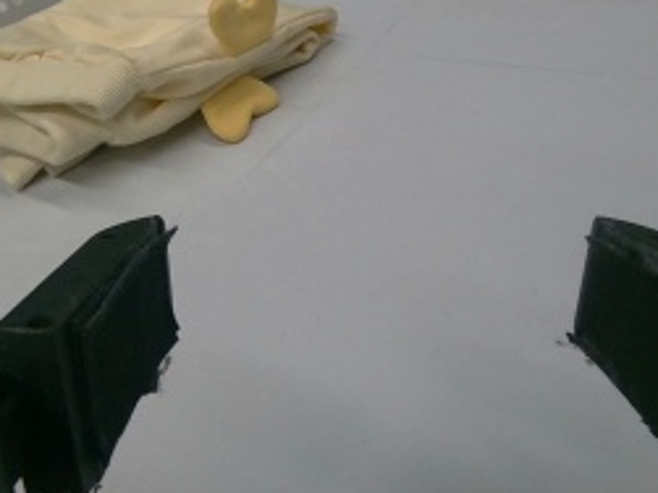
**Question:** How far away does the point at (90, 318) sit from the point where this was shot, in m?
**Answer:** I'd say 0.071 m.

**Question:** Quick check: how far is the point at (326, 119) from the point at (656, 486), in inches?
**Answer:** Just about 8.3 in.

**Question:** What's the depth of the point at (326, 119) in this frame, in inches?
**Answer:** Looks like 11.5 in.

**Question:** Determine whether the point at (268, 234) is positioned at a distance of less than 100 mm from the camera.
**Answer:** Nope

